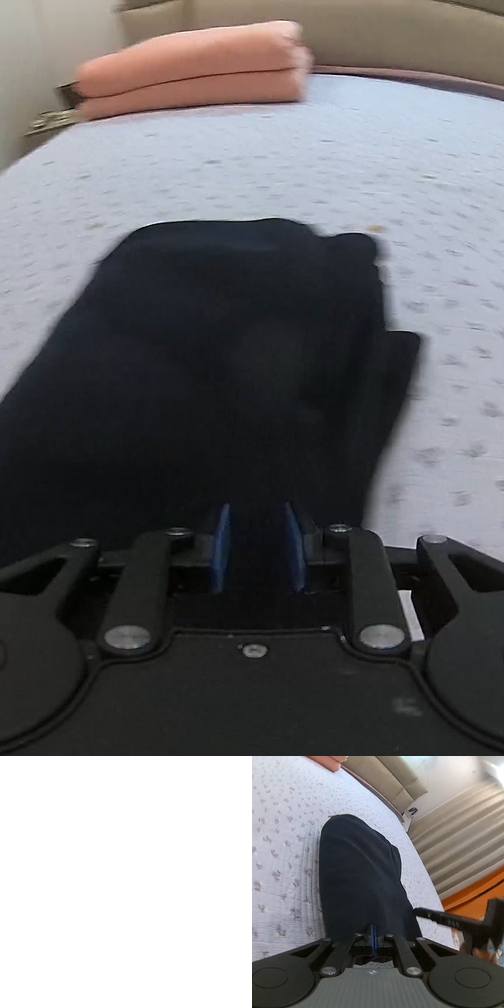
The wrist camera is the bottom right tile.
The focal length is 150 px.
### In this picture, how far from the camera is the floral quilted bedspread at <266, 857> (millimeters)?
148 millimeters

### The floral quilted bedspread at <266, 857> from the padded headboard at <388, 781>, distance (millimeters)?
1725 millimeters

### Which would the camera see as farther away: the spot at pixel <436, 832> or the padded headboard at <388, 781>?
The spot at pixel <436, 832>

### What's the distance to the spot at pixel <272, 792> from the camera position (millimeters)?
200 millimeters

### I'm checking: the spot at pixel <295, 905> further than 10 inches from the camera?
No

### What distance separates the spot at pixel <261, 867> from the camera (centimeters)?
13.7 centimeters

